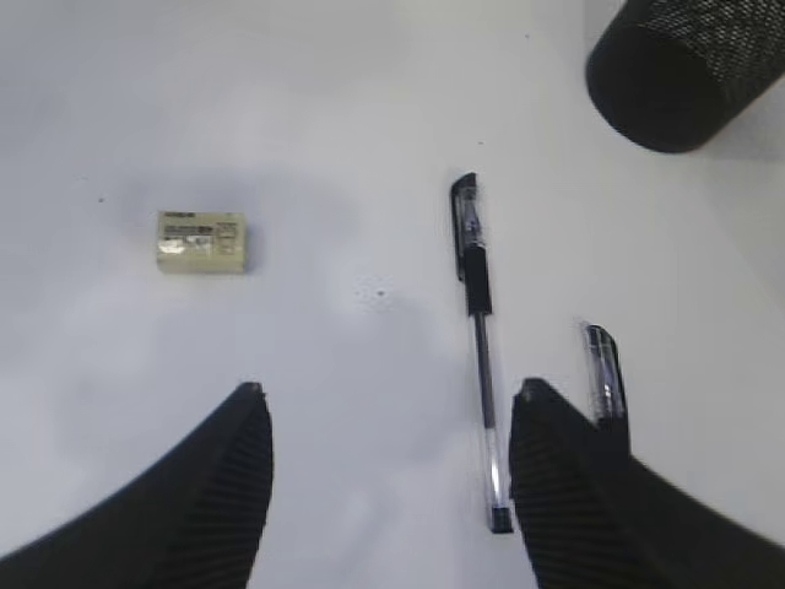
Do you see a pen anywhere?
Yes
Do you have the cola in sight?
No
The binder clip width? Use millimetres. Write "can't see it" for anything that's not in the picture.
can't see it
